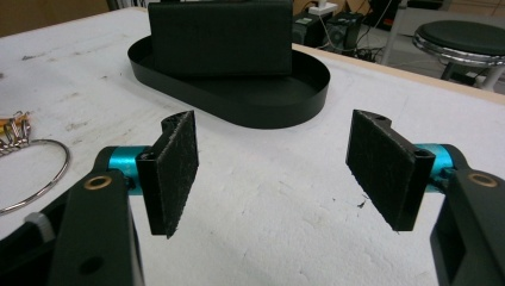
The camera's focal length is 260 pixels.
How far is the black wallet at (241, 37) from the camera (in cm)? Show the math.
True size ≈ 18.2 cm
Endpoints: (153, 39), (291, 36)
Size in the image = sqrt((291 - 153)^2 + (39 - 36)^2) = 138 px
Depth = focal length * true size / size in the image = 260 * 18.2 / 138 = 34.3 cm
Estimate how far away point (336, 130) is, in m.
0.28
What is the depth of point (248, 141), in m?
0.26
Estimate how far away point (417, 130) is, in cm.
27.6
